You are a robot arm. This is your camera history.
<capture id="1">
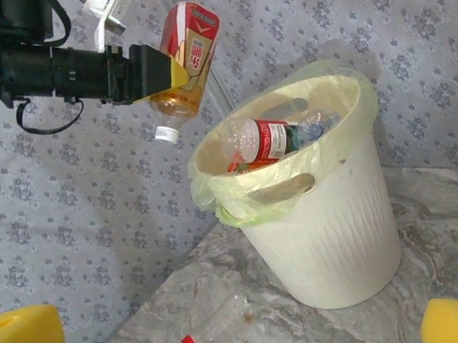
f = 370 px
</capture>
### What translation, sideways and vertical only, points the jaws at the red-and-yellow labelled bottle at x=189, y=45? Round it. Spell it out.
left six centimetres and up three centimetres

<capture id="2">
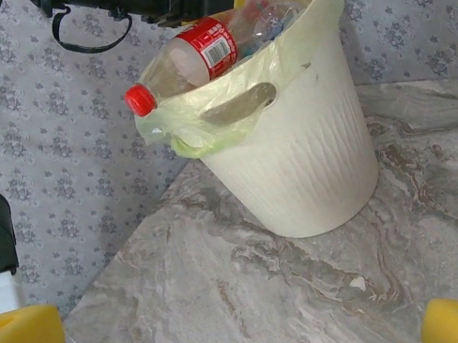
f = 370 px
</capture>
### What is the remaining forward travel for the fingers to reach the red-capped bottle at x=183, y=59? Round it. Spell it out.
thirty-four centimetres

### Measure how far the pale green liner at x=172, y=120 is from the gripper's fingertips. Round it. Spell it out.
thirty-two centimetres

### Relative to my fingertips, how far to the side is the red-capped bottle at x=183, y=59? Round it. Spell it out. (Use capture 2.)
left six centimetres

